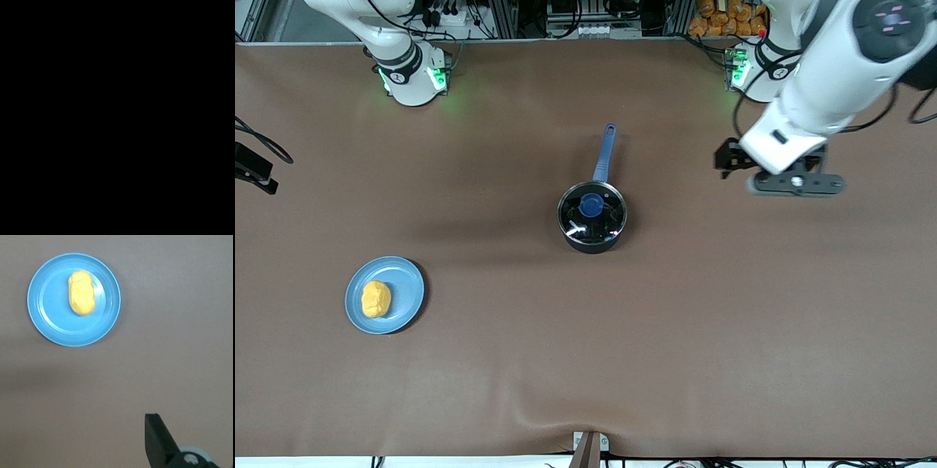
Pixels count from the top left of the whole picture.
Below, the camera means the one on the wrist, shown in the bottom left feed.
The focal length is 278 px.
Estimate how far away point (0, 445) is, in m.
0.631
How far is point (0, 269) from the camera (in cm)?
60.8
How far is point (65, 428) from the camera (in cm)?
62.5
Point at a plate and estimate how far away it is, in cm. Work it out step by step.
Position in the image: (52, 317)
Opposite edges: (53, 258), (95, 341)
Size in the image = √((95 − 53)² + (341 − 258)²) = 93 px
Real size ≈ 19.8 cm
Distance = focal length × real size ÷ size in the image = 278 × 19.8 ÷ 93 = 59.2 cm
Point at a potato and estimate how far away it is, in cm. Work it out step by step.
Position in the image: (81, 293)
Opposite edges: (79, 270), (83, 315)
Size in the image = √((83 − 79)² + (315 − 270)²) = 45 px
Real size ≈ 9.1 cm
Distance = focal length × real size ÷ size in the image = 278 × 9.1 ÷ 45 = 56.2 cm
